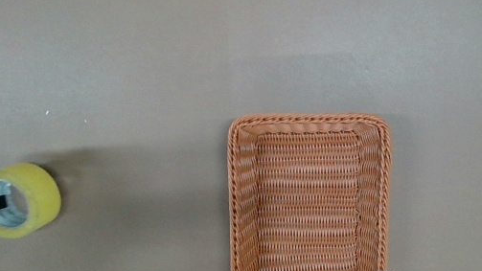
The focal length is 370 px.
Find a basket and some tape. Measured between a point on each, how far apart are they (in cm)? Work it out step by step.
Basket: pixel (310, 201), depth ~ 61.0 cm
Tape: pixel (22, 199), depth ~ 59.1 cm
Offset in the image plane ~ 46.5 cm
Depth offset = 61.0 - 59.1 = 1.9 cm
Total distance = sqrt(offset in the image plane**2 + depth offset**2) = sqrt(46.5**2 + 1.9**2) = 46.5 cm
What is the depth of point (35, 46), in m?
0.58
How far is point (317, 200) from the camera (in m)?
0.61
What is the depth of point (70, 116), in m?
0.60
